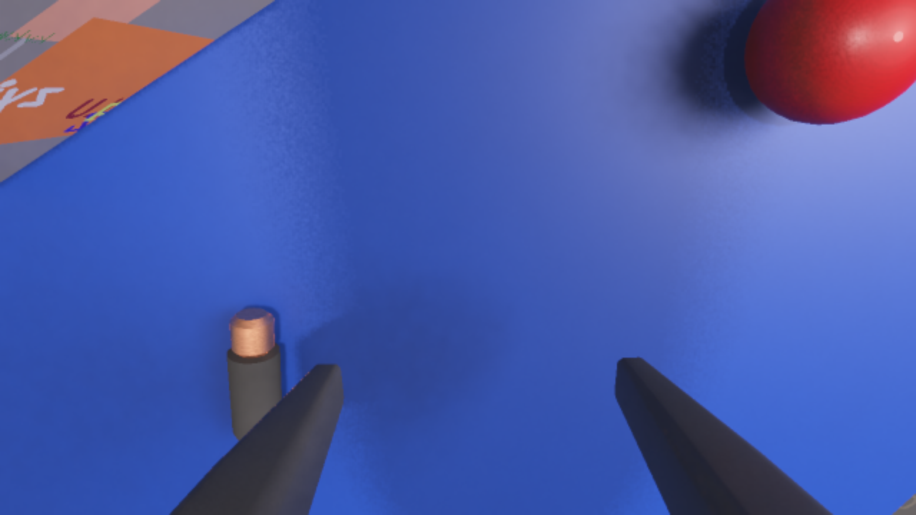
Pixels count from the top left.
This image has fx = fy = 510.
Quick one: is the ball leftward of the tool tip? no
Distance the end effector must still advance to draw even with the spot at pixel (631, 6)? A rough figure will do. Around 5 centimetres forward.
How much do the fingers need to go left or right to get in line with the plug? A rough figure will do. Roughly 7 centimetres to the left.
